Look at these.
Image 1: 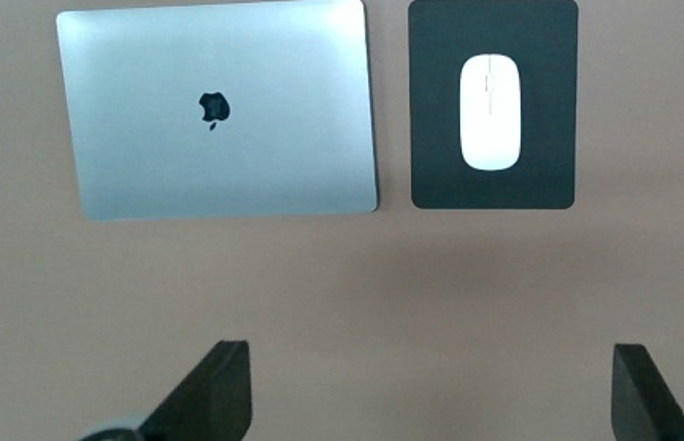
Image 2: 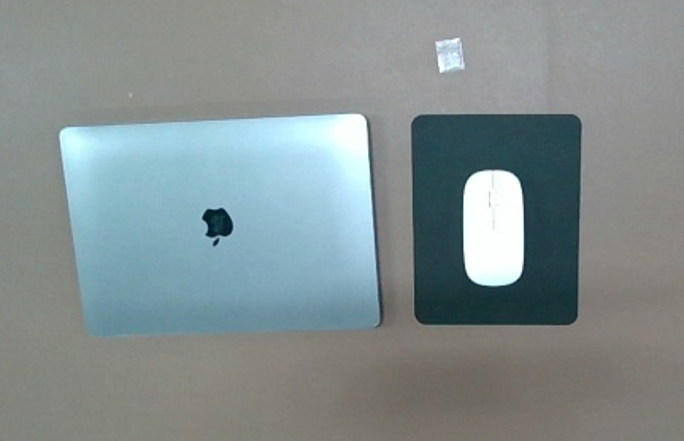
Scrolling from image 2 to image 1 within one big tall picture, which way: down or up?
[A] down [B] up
[A] down

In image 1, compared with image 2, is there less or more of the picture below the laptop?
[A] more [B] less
[A] more

